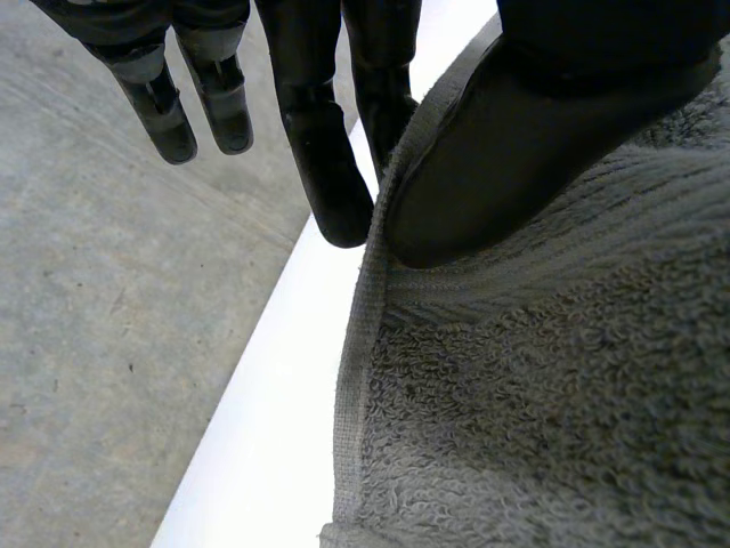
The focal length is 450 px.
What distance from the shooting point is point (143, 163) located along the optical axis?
1.610 ft

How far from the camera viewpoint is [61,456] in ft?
1.378

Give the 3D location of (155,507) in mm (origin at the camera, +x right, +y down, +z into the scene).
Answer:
(-215, 235, 454)

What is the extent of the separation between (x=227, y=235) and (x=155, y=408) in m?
0.205

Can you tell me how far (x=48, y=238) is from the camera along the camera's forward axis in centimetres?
43.7

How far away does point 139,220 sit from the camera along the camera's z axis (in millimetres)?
482

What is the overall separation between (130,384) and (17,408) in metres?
0.093

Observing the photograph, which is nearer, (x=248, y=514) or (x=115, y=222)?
(x=248, y=514)

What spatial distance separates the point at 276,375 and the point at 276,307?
119mm

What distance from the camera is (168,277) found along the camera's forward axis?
48.9 cm

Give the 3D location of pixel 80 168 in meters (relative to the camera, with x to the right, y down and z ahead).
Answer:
(-0.295, -0.113, 0.459)

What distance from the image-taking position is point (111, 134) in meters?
0.478

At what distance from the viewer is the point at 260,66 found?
1.900 feet

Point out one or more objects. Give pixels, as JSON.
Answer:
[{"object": "towel", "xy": [549, 400]}]

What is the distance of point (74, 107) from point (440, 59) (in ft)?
1.263

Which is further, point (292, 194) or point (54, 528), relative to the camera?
point (292, 194)

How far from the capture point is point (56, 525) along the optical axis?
0.412m

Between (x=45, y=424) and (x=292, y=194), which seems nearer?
(x=45, y=424)
